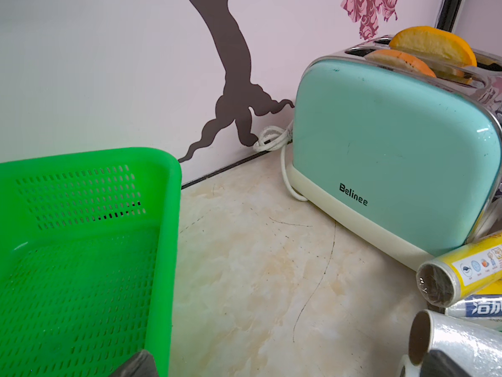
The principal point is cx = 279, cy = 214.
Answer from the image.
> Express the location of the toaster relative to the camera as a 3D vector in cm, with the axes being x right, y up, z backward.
(11.9, 6.1, -27.7)
